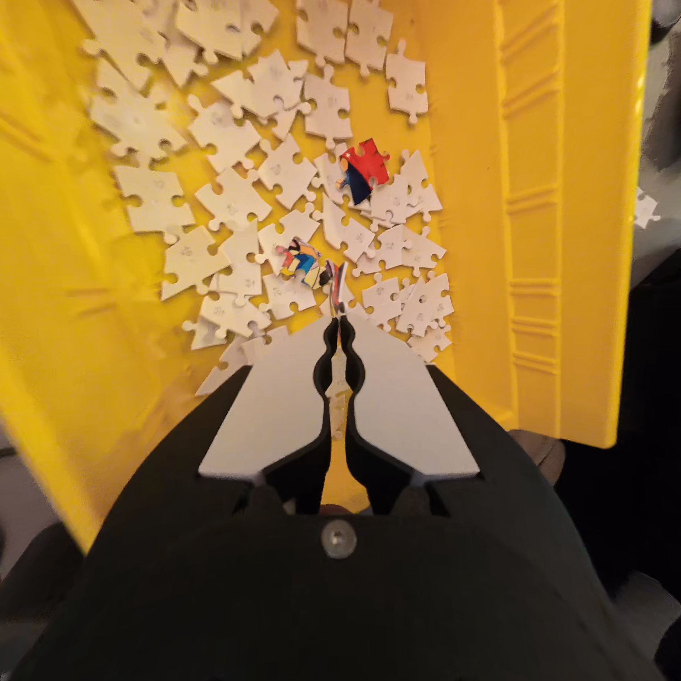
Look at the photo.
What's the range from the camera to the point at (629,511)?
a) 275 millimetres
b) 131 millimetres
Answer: a)
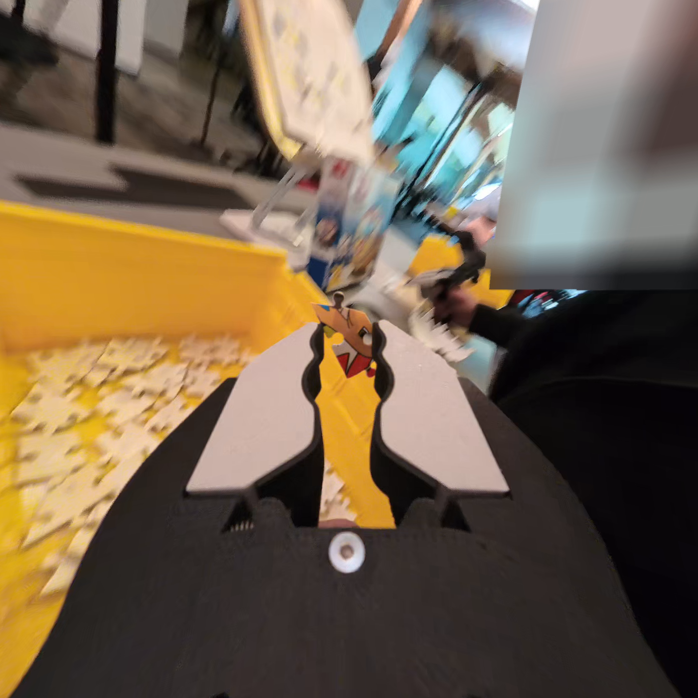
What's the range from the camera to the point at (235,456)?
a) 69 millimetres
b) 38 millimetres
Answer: a)
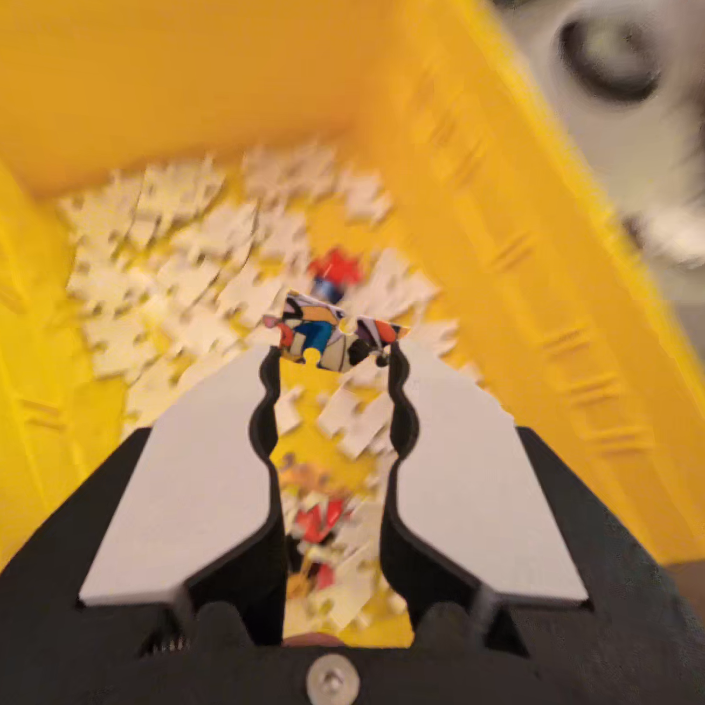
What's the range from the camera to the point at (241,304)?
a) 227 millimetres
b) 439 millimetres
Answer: a)
